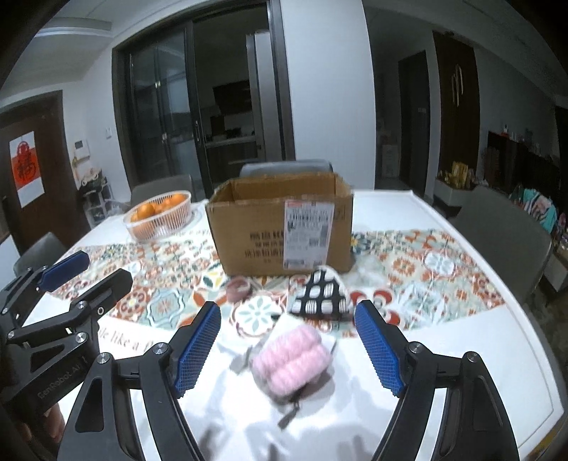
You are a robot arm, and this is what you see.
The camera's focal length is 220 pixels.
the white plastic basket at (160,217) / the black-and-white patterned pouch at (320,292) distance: 50 cm
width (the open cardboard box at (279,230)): 23 cm
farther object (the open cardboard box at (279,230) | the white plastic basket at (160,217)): the white plastic basket
